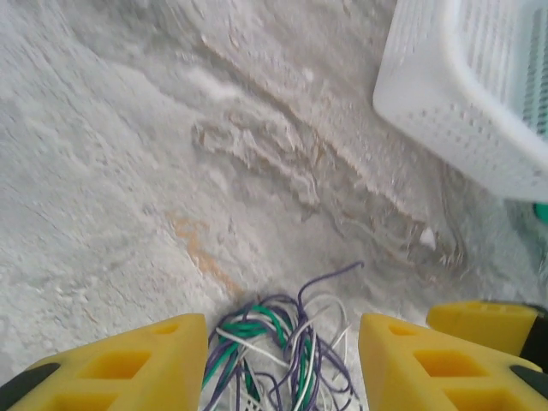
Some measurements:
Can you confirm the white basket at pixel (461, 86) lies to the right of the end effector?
yes
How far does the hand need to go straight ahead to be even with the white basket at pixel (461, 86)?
0.126 m
